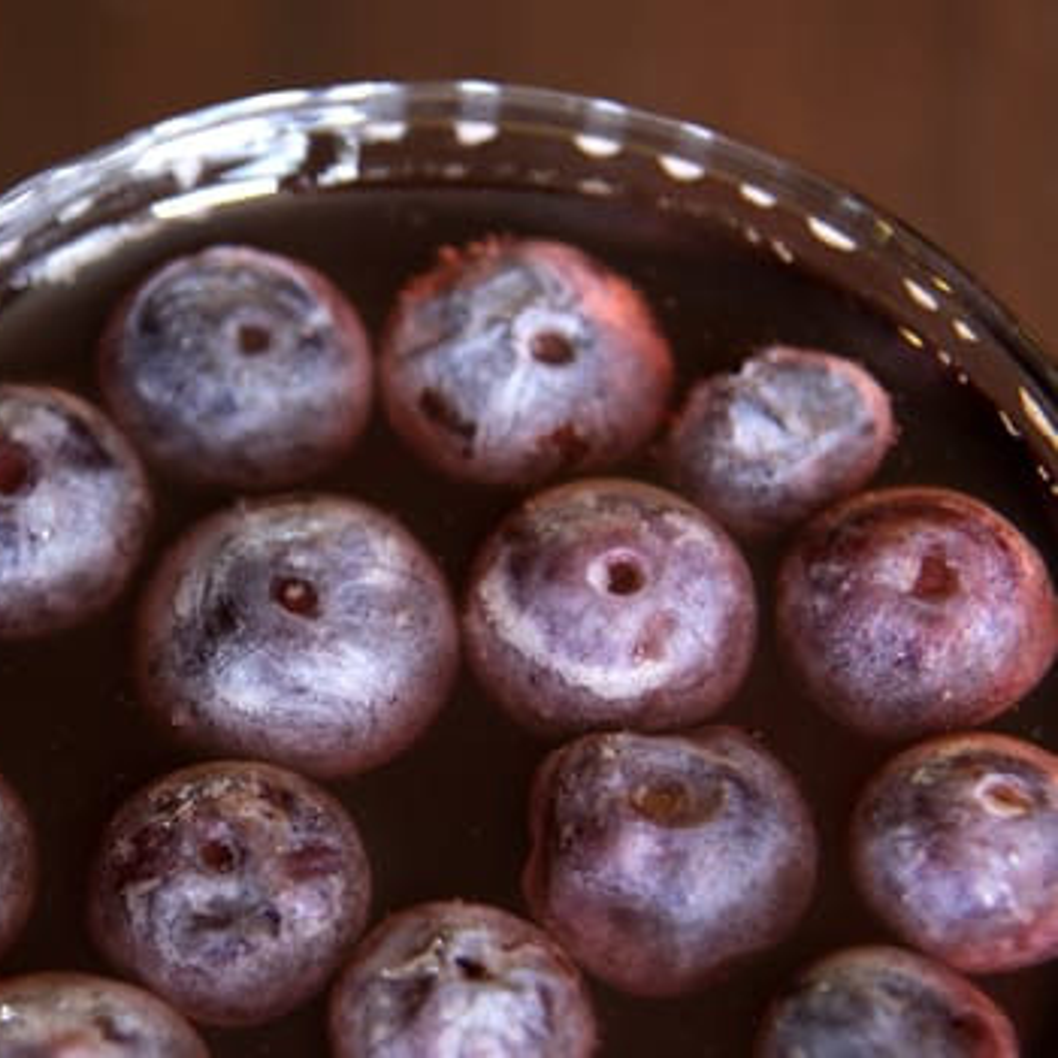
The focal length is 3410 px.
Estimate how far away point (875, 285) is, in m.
0.186
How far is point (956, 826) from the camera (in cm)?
16.6
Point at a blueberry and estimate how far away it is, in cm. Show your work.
Position in the image: (297, 636)
Opposite edges: (137, 630), (454, 642)
Apparent span = √((454 - 137)² + (642 - 630)²) = 317 px
Physical span ≈ 1.6 cm
Depth = focal length × physical span / apparent span = 3410 × 1.6 / 317 = 17.2 cm
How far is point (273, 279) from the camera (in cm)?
18.2
